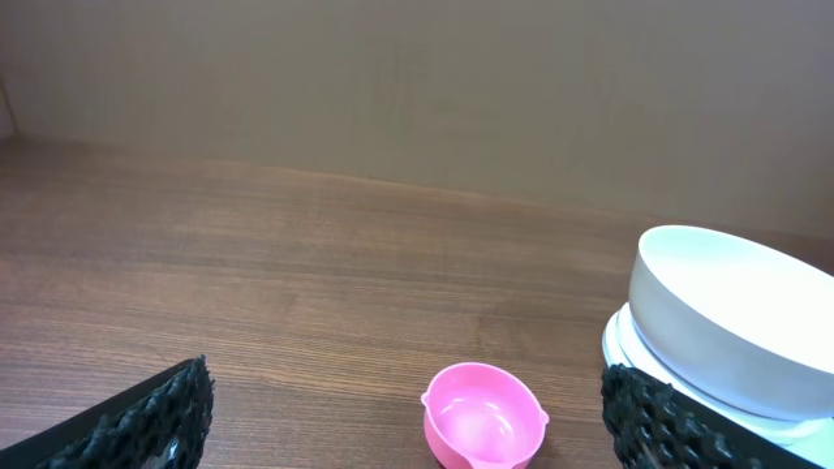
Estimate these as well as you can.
In the picture, is the pink scoop seen at [485, 418] further left or further right than the white bowl seen at [734, 304]? Left.
If the white scale seen at [803, 437] stays put, which way does the pink scoop seen at [485, 418] go to reach it, right or left? Right.
Quick check: if the gripper pushes 0.24 metres straight ahead, do the fingertips go beyond the white scale seen at [803, 437]? Yes.
On the screen, to get to the white scale seen at [803, 437], which vertical direction does the white bowl seen at [734, 304] need to take? Down.
